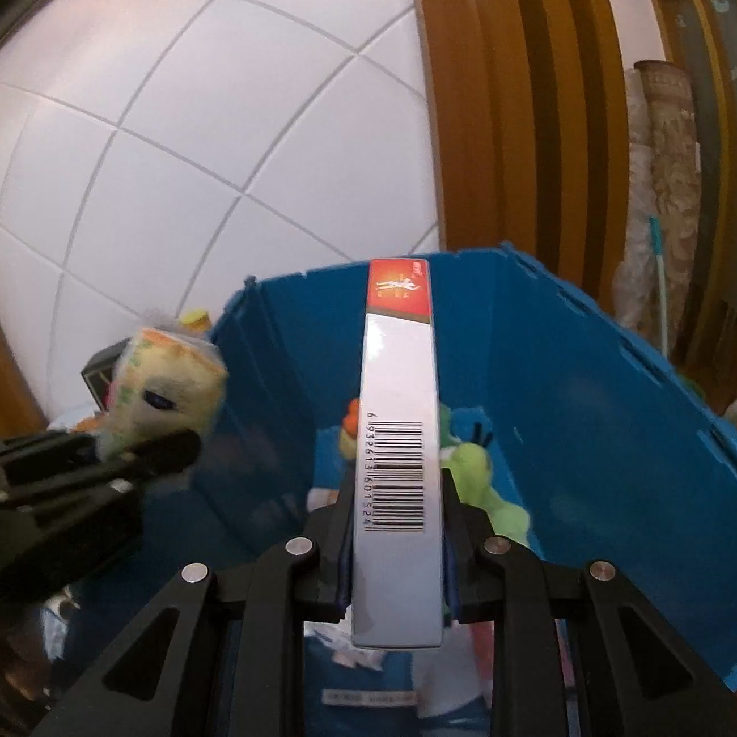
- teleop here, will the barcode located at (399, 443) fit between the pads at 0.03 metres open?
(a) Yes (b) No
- a
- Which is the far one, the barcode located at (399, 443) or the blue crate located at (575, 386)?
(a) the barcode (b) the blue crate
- b
